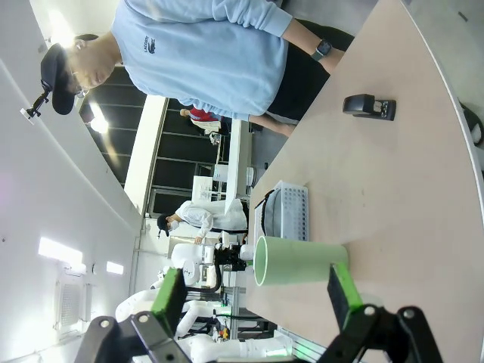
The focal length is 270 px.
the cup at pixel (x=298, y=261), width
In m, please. 0.072 m or so.
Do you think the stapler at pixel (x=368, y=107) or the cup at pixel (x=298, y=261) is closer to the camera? The stapler is the nearer one.
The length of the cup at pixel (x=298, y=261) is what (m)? About 0.175 m.
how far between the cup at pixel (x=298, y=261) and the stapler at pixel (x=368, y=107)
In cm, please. That's roughly 26.4 cm.
